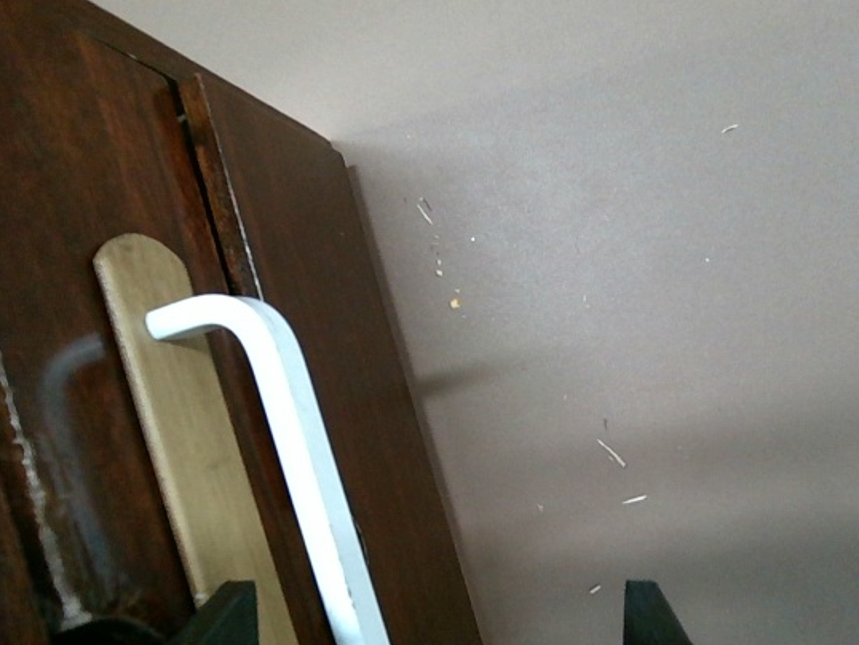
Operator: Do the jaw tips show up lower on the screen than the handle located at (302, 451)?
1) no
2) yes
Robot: 2) yes
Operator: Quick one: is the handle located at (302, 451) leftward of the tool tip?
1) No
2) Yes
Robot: 2) Yes
